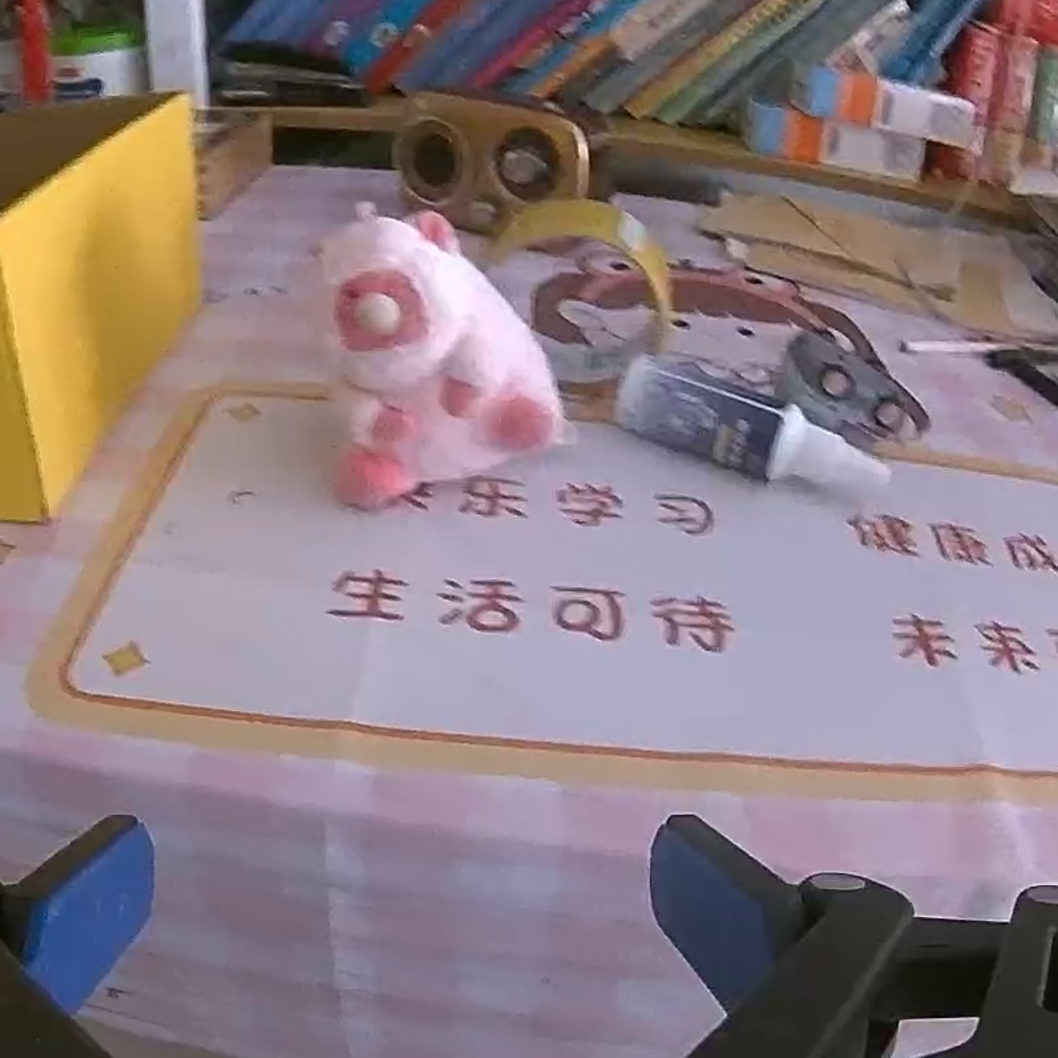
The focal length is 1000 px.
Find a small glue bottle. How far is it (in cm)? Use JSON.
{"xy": [740, 424], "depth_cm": 37.6}
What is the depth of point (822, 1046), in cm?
6.1
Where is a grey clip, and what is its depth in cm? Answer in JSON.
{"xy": [853, 384], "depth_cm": 37.5}
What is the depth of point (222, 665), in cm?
30.4
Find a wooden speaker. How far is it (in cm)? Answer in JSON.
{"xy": [495, 158], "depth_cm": 56.0}
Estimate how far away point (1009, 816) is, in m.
0.257
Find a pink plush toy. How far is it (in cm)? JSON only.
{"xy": [435, 364], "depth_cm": 32.6}
